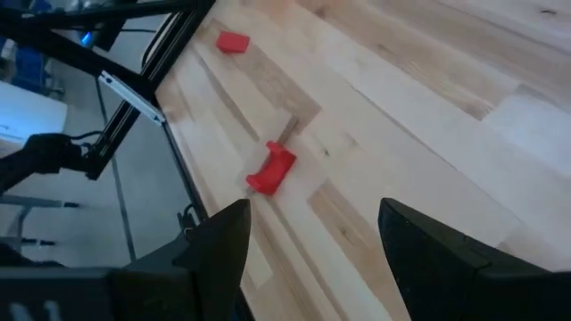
Which has the larger depth value, the spot at 469,258 or the spot at 419,161? Tell me briefly. The spot at 419,161, I'd say.
Which has the larger depth value, the spot at 174,53 or the spot at 316,44? Tell me briefly. The spot at 174,53, I'd say.
Which has the larger depth value, the spot at 448,119 or the spot at 120,231? Tell me briefly. The spot at 120,231, I'd say.
How far is the spot at 199,175 from where the picture was taken? Tell me briefly. Somewhere near 481 millimeters.
Could you work out the distance between the spot at 469,258 and the spot at 120,231? Tell me briefly. Approximately 2488 millimeters.
